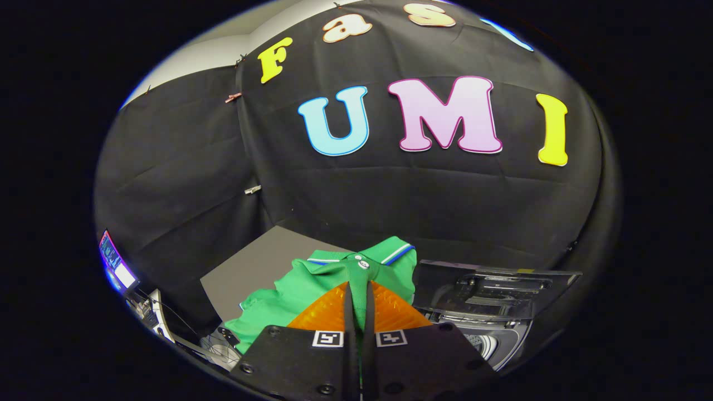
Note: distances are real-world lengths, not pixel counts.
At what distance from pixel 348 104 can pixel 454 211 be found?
0.66 meters

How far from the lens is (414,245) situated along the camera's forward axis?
844 millimetres

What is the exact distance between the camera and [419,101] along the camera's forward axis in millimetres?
500

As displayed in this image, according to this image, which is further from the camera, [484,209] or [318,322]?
[484,209]

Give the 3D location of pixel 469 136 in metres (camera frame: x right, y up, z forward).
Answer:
(0.366, 0.264, 0.487)

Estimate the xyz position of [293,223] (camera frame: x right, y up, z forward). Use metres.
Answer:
(-0.475, -0.160, 1.192)

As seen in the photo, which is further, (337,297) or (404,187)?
(404,187)

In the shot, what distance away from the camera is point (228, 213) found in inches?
35.69

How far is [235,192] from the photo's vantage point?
935mm

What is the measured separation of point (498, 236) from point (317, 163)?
93.7 centimetres

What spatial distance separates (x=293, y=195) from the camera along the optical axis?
3.439 feet

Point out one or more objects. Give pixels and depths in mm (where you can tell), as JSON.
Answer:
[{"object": "washing machine", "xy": [501, 340]}, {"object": "lit screen", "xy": [114, 262]}, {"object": "green polo shirt", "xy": [312, 289]}, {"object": "grey table", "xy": [250, 267], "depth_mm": 355}]

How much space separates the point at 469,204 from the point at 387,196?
351 millimetres

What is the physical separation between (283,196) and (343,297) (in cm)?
112.5

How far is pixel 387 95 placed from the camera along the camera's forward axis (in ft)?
1.76

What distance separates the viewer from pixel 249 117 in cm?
87.3

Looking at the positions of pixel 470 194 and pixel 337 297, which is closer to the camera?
pixel 337 297

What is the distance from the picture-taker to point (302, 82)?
625 mm
